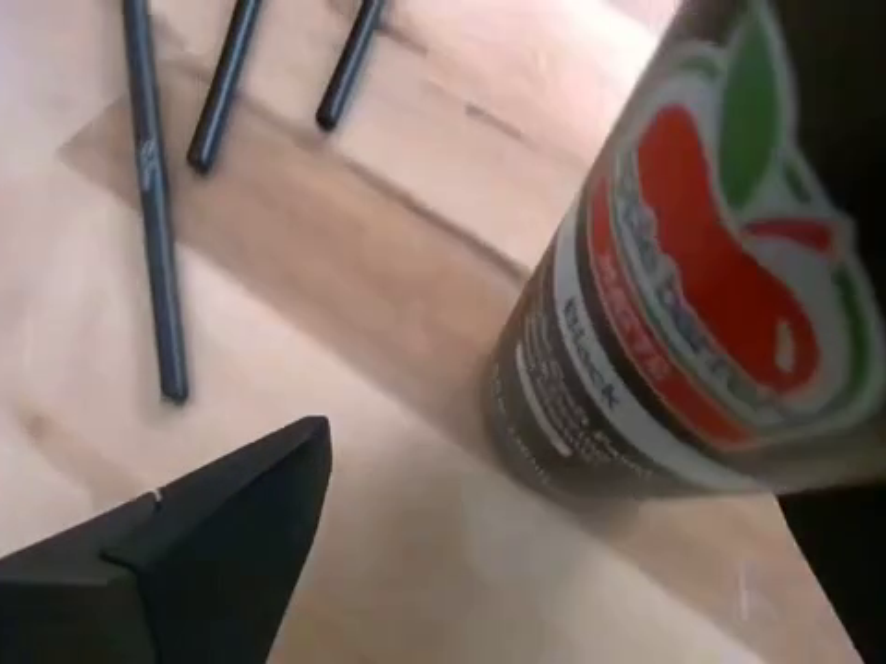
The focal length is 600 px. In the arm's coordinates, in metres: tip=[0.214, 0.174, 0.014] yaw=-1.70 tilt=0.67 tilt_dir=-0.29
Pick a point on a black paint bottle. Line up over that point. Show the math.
Black paint bottle: pixel (676, 316)
Spot straight below the gripper: (560, 433)
Offset right in the picture: about 0.000 m
Offset up in the picture: about 0.005 m
Picture right, in the arm's axes = (cos(yaw), sin(yaw)) = (cos(-1.70), sin(-1.70)) = (-0.129, -0.992)
Picture up, in the arm's axes = (-sin(yaw), cos(yaw)) = (0.992, -0.129)
Move = offset right * picture right + offset up * picture up = 0.000 * (-0.129, -0.992) + 0.005 * (0.992, -0.129) = (0.005, -0.001) m
New position = tip + move = (0.214, 0.174) + (0.005, -0.001) = (0.219, 0.173) m
Distance to move = sqrt(0.005^2 + (-0.001)^2) = 0.005 m
Lined up before moving (within 0.02 m)? 0.005 < 0.02, so yes
